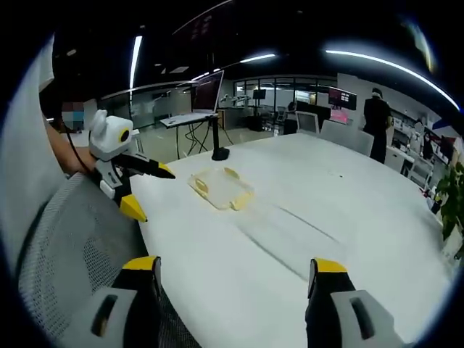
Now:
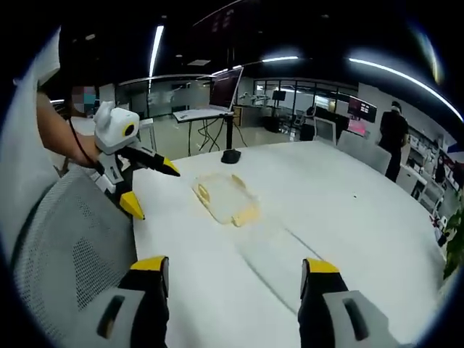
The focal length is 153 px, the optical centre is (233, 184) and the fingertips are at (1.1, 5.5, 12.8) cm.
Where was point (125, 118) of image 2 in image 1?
[121, 124]
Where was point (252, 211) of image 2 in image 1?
[247, 197]
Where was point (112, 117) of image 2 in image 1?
[108, 124]
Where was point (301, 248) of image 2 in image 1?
[298, 222]
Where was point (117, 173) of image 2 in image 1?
[115, 178]
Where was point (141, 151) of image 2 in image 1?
[136, 158]
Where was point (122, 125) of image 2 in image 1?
[118, 131]
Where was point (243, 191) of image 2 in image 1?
[237, 182]
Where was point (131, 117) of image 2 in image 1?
[126, 123]
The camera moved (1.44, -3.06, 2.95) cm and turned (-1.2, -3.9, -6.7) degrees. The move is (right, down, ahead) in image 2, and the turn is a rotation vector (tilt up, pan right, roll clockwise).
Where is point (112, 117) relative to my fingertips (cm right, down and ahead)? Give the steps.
In image 1: (108, 124)
Lens distortion: too large to triangulate
Estimated depth ~ 16.7 cm
Right of the camera ~ -18.9 cm
Down from the camera ~ -10.5 cm
Offset = (right, down, depth) - fingertips = (-18.9, -10.5, 16.7) - (1.1, 5.5, 12.8) = (-20.0, -16.0, 3.9) cm
If I closed now, would that point be between the fingertips? no
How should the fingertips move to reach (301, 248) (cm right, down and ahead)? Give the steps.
In image 1: (298, 222)
Lens distortion: too large to triangulate
Estimated depth ~ 24.0 cm
Right of the camera ~ 12.5 cm
Down from the camera ~ 11.5 cm
Offset = (right, down, depth) - fingertips = (12.5, 11.5, 24.0) - (1.1, 5.5, 12.8) = (11.4, 6.0, 11.2) cm
If I closed now, would that point be between the fingertips? no
